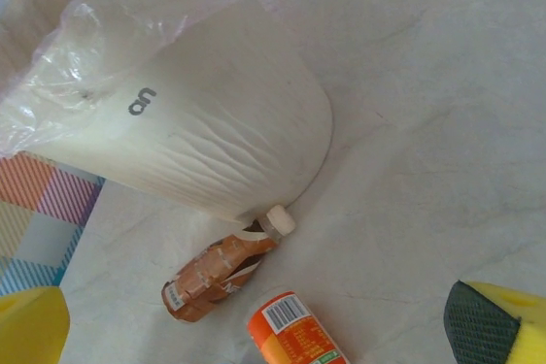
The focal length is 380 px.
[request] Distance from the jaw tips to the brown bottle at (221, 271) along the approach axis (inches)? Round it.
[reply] 9
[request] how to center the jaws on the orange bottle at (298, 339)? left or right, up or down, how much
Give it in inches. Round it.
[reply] right by 1; down by 8
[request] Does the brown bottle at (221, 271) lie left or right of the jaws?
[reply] left
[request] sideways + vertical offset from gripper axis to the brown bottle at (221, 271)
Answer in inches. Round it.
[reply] left by 1; down by 8
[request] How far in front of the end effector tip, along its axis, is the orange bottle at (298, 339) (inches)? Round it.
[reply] 6
